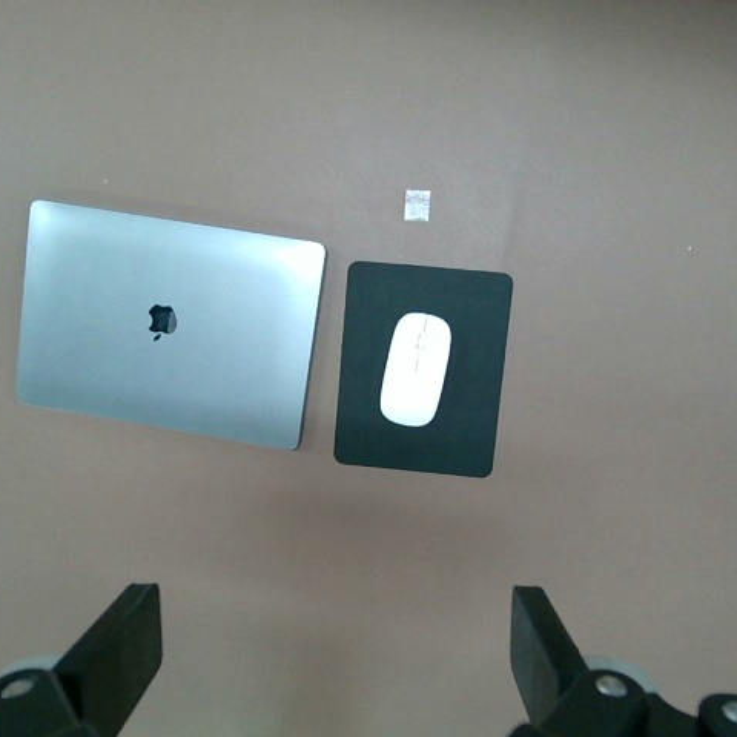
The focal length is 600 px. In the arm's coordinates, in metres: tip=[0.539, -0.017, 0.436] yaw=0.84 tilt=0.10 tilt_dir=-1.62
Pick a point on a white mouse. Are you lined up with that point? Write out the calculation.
White mouse: at (423, 337)
Where the gripper would land: (399, 371)
Error right in the image ≈ 0.025 m
Error up in the image ≈ 0.034 m
Image right, in the arm's axes = (cos(yaw), sin(yaw)) = (cos(0.84), sin(0.84)) = (0.667, 0.745)
Image up, in the arm's axes = (-sin(yaw), cos(yaw)) = (-0.745, 0.667)
Move = error right × image right + error up × image up = 0.025 × (0.667, 0.745) + 0.034 × (-0.745, 0.667) = (-0.009, 0.041) m
Target = tip + move = (0.539, -0.017) + (-0.009, 0.041) = (0.530, 0.024) m
Length of the move = √((-0.009)² + 0.041²) = 0.042 m
Lined up (within 0.02 m)? 0.042 ≥ 0.02, so no
